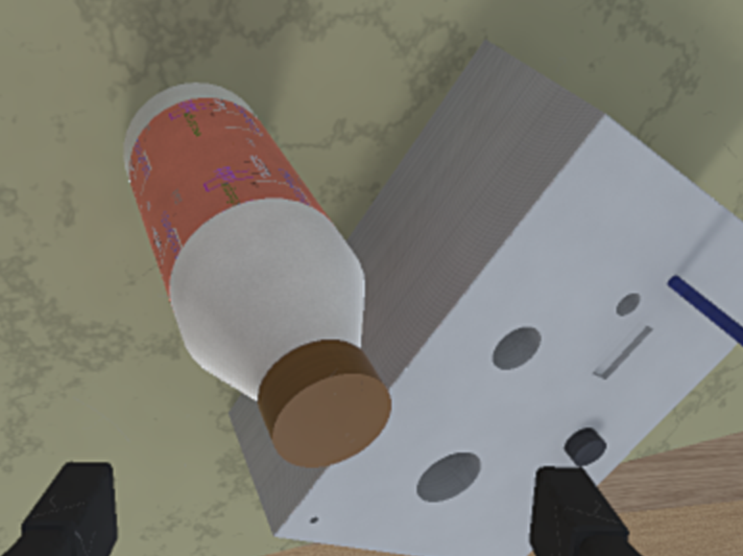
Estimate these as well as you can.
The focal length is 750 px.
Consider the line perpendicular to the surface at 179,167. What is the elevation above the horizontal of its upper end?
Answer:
about 0°
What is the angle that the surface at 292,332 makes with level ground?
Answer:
about 66°
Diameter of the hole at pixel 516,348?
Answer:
about 0.022 m
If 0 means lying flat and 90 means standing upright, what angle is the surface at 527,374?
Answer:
about 1°
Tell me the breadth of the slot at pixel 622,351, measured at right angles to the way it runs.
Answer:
about 0.012 m
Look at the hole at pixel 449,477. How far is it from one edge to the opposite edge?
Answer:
about 0.032 m
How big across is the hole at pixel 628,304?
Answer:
about 0.012 m
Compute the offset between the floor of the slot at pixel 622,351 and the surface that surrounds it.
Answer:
about 0.003 m
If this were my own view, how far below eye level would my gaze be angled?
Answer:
about 48°
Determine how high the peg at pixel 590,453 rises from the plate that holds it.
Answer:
about 0.009 m
